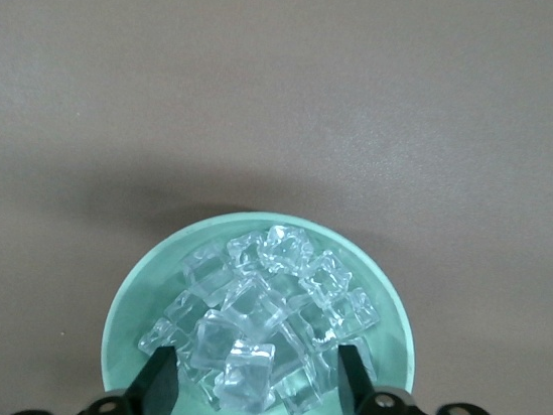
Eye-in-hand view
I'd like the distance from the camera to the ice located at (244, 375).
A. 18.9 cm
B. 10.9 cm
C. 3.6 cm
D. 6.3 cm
A
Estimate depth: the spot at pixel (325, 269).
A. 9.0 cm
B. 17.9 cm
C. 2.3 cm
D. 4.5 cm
B
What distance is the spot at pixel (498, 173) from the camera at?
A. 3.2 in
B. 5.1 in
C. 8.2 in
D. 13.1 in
C
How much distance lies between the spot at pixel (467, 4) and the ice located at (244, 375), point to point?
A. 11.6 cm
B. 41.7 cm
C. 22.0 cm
C
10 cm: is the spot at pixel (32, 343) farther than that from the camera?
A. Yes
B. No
A
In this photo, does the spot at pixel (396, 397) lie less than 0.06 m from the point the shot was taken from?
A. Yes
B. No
B
